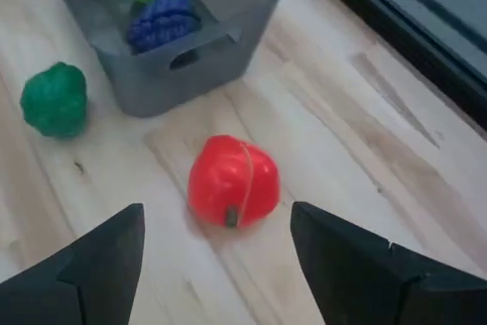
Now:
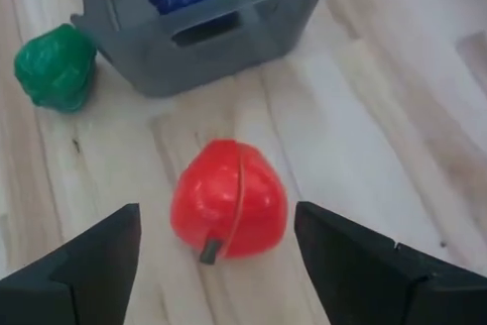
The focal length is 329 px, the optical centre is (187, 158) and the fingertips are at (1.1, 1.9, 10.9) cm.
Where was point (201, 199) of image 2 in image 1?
[217, 177]
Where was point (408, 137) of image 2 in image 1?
[337, 122]
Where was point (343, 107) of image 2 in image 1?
[291, 109]
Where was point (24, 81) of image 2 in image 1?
[32, 109]
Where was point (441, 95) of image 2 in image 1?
[349, 93]
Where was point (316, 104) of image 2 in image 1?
[272, 108]
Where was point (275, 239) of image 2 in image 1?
[274, 202]
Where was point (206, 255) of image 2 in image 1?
[228, 221]
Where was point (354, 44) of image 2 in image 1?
[286, 65]
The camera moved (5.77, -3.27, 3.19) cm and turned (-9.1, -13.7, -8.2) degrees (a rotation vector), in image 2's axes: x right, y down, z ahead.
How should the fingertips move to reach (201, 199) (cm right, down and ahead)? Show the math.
In image 1: (217, 177)
Lens distortion: small
Corrected for the turn = (217, 177) rotated by (9.1, 13.7, 8.2) degrees = (300, 134)
Disparity in x = 300 - 201 = 99 px
Pixels from centre = 300 - 187 = 113 px
Depth = (focal length · move right - pixels from centre · move ahead) / disparity = (329 · 5.77 - 113 · 3.19) / 99 = (1898.33 - 360.47) / 99 = 1537.86 / 99 = 15.5 cm
Right of the camera = (x - centre x) · depth / focal length = (201 - 187) · 15.5 / 329 = 0.7 cm
Down from the camera = (y - centre y) · depth / focal length = (199 - 158) · 15.5 / 329 = 1.9 cm
Offset = (right, down, depth) - fingertips = (0.7, 1.9, 15.5) - (1.1, 1.9, 10.9) = (-0.4, 0.0, 4.6) cm
If I closed now, would that point be between the fingertips? no
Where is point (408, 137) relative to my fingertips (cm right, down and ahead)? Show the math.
In image 1: (337, 122)
Lens distortion: small
Corrected for the turn = (337, 122) rotated by (9.1, 13.7, 8.2) degrees = (461, 90)
Disparity in x = 461 - 408 = 53 px
Pixels from centre = 461 - 187 = 274 px
Depth = (focal length · move right - pixels from centre · move ahead) / disparity = (329 · 5.77 - 274 · 3.19) / 53 = (1898.33 - 874.06) / 53 = 1024.27 / 53 = 19.3 cm
Right of the camera ≈ 13.1 cm
Down from the camera ≈ -1.2 cm
Offset = (right, down, depth) - fingertips = (13.1, -1.2, 19.3) - (1.1, 1.9, 10.9) = (12.0, -3.1, 8.4) cm
If I closed now, would that point be between the fingertips? no
